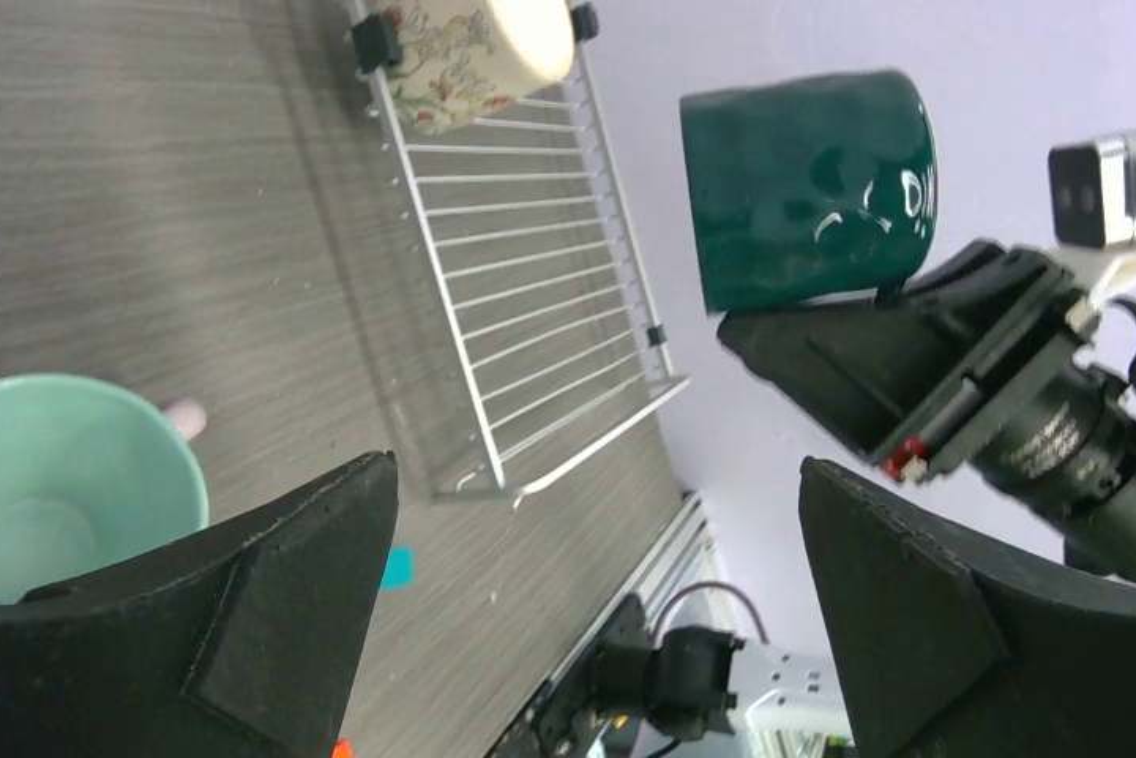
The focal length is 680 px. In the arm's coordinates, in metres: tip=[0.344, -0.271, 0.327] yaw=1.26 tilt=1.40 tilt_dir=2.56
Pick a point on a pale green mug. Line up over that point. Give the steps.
Pale green mug: at (70, 477)
Where the gripper would land: (21, 560)
Error right in the picture ~ -0.016 m (measured parallel to the ground, though from here the point appears right of the landing spot)
Error up in the picture ~ 0.024 m
Picture right, in the arm's axes = (cos(yaw), sin(yaw)) = (cos(1.26), sin(1.26)) = (0.306, 0.952)
Picture up, in the arm's axes = (-sin(yaw), cos(yaw)) = (-0.952, 0.306)
Move = error right * picture right + error up * picture up = -0.016 * (0.306, 0.952) + 0.024 * (-0.952, 0.306) = (-0.028, -0.008) m
Target = tip + move = (0.344, -0.271) + (-0.028, -0.008) = (0.316, -0.279) m
Length of the move = sqrt((-0.028)**2 + (-0.008)**2) = 0.029 m
Already lined up (within 0.02 m)? 0.029 >= 0.02, so no
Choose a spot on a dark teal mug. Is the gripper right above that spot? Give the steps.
Dark teal mug: at (810, 150)
Where the gripper would land: (21, 560)
Error right in the picture ~ 0.075 m
Error up in the picture ~ 0.123 m
Picture right, in the arm's axes = (cos(yaw), sin(yaw)) = (cos(1.26), sin(1.26)) = (0.306, 0.952)
Picture up, in the arm's axes = (-sin(yaw), cos(yaw)) = (-0.952, 0.306)
Move = error right * picture right + error up * picture up = 0.075 * (0.306, 0.952) + 0.123 * (-0.952, 0.306) = (-0.094, 0.109) m
Target = tip + move = (0.344, -0.271) + (-0.094, 0.109) = (0.250, -0.162) m
Length of the move = sqrt((-0.094)**2 + 0.109**2) = 0.144 m
Lined up (within 0.02 m)? 0.144 >= 0.02, so no
